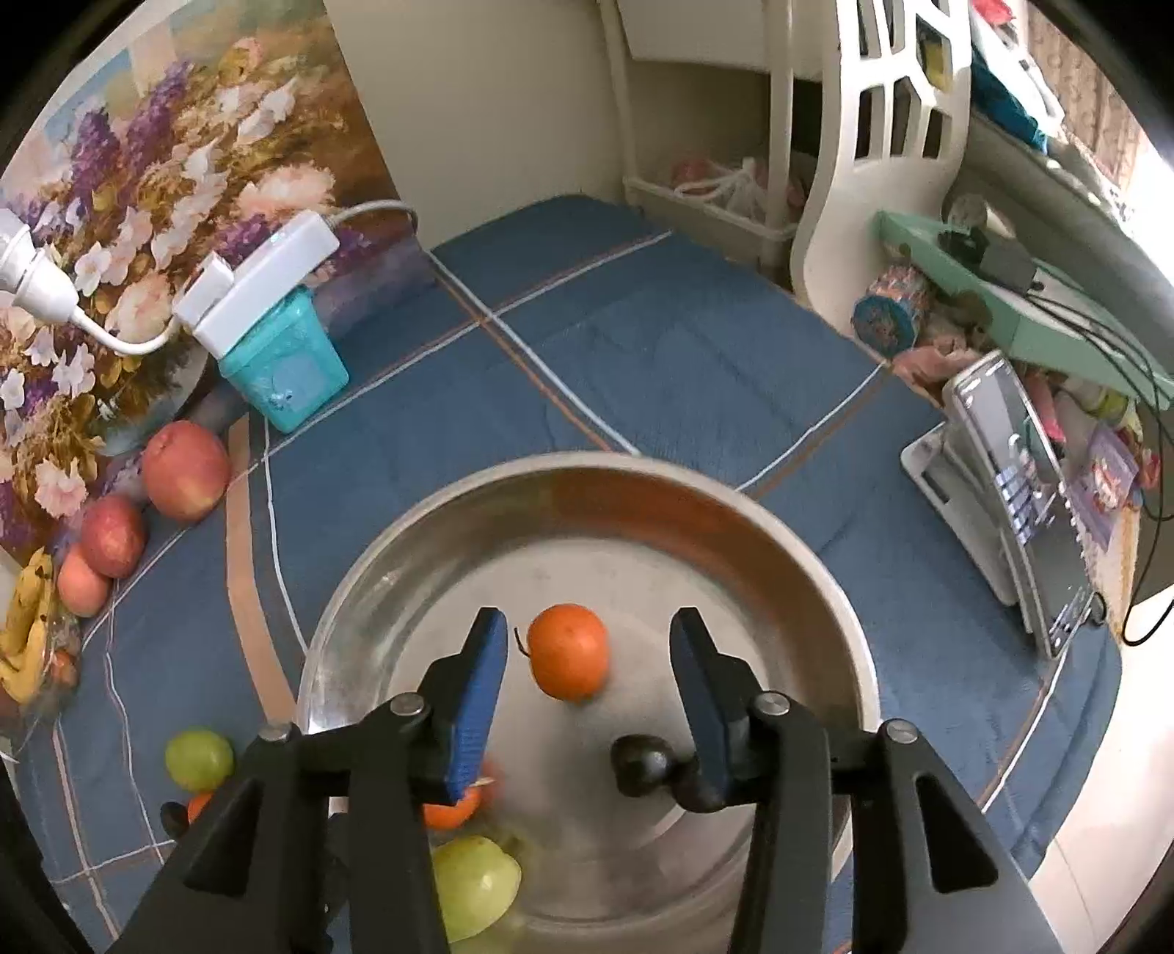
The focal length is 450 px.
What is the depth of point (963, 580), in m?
0.171
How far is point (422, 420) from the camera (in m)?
0.266
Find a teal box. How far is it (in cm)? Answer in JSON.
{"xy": [283, 365], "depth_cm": 24.9}
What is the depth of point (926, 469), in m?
0.202
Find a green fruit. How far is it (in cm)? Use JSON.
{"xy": [478, 879], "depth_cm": 11.7}
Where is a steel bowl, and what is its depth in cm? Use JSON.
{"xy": [629, 538], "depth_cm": 20.3}
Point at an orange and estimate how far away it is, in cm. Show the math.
Location: (569, 637)
Opposite edges: (530, 657), (609, 648)
Size in the image = √((609 − 530)² + (657 − 648)²) = 80 px
Actual size ≈ 3.1 cm
Distance = focal length × actual size ÷ size in the image = 450 × 3.1 ÷ 80 = 17.4 cm
